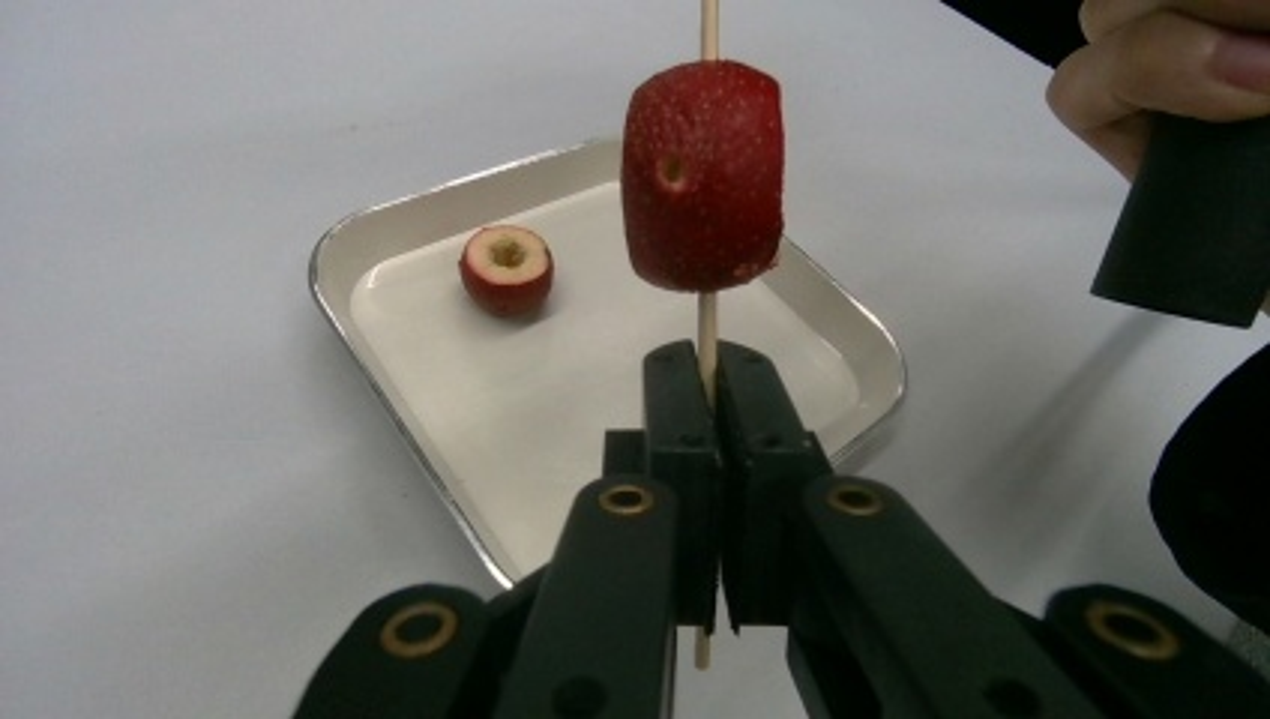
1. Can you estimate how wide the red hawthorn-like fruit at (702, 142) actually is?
2.2 centimeters
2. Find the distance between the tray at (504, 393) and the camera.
19.6 centimeters
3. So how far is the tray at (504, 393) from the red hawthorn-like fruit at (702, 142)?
12.9 centimeters
